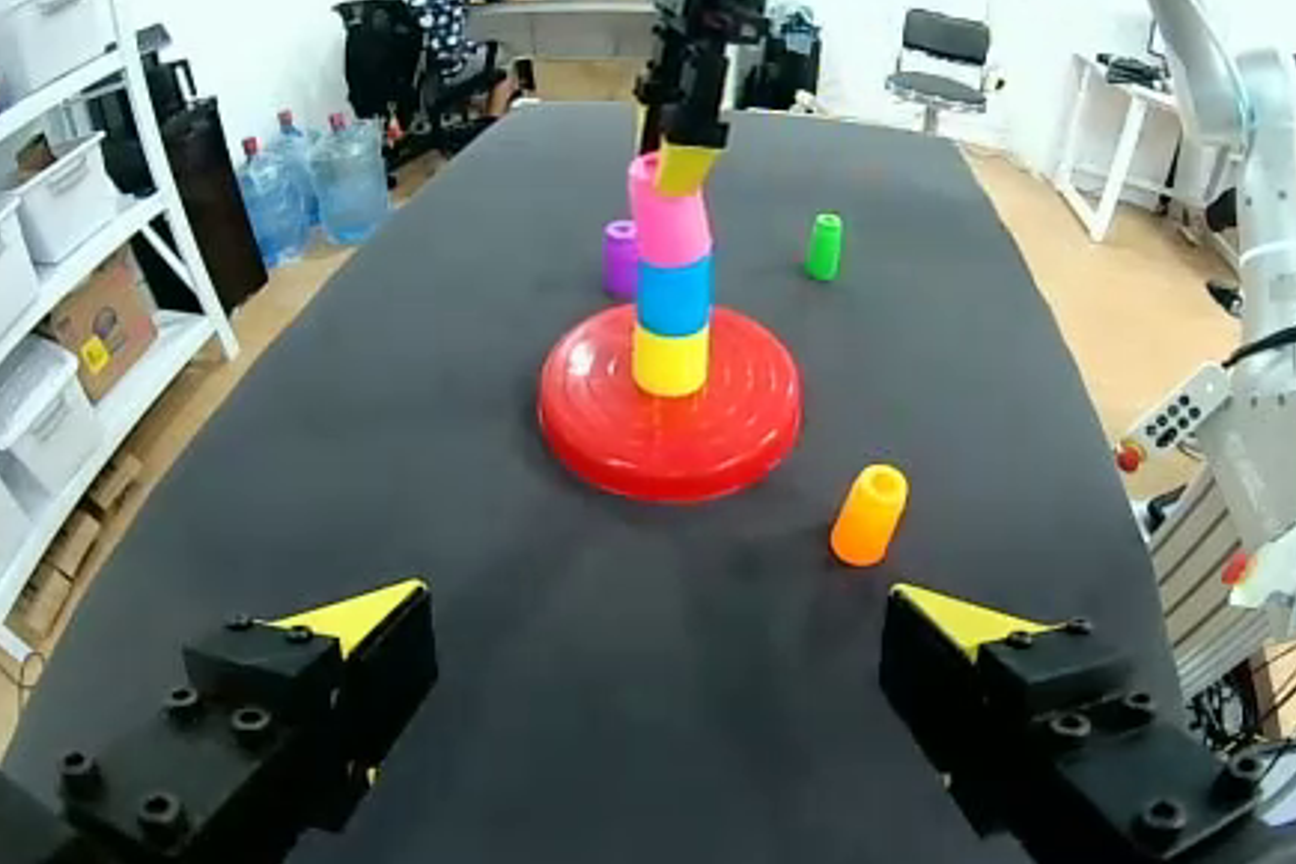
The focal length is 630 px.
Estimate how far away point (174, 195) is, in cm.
120.7
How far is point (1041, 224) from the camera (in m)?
2.121
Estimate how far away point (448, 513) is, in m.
0.347
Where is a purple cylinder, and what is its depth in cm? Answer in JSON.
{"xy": [615, 275], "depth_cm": 50.5}
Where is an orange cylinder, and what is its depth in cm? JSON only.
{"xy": [874, 507], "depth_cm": 29.5}
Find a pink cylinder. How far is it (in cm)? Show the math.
Position in the image: (668, 224)
Edges: (632, 215), (706, 203)
Size in the image = √((706 - 632)² + (215 - 203)²) = 75 px
True size ≈ 3.9 cm
Depth = focal length · true size / size in the image = 630 · 3.9 / 75 = 32.8 cm
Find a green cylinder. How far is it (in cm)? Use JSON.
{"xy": [826, 230], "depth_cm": 51.6}
